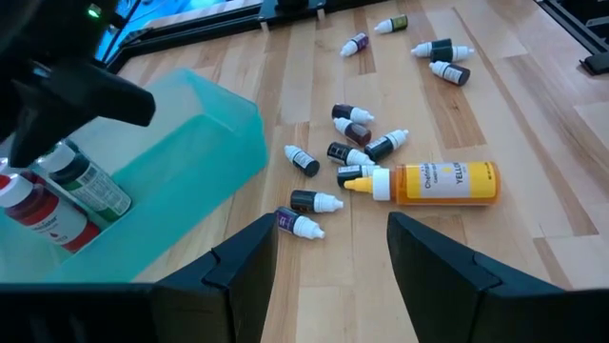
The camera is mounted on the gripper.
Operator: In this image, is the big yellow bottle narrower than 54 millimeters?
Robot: Yep
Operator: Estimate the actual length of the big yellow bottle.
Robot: 121 millimeters
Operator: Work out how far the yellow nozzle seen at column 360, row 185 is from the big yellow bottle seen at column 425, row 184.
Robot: 55 millimeters
